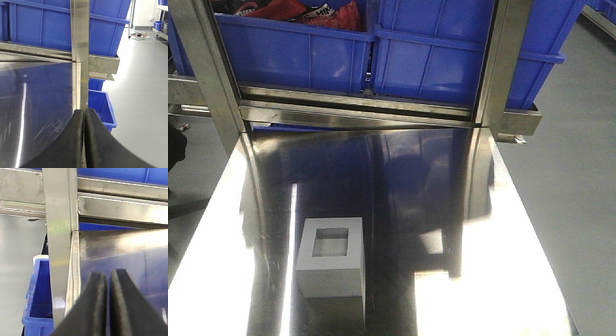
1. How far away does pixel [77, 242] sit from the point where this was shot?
22.6 in
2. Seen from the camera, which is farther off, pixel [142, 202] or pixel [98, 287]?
Pixel [142, 202]
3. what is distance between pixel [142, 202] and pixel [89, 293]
21.6 in
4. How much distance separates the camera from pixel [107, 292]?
4.3 in
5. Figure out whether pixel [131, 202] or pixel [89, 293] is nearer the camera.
Pixel [89, 293]
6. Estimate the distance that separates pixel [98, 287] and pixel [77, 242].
18.6 in
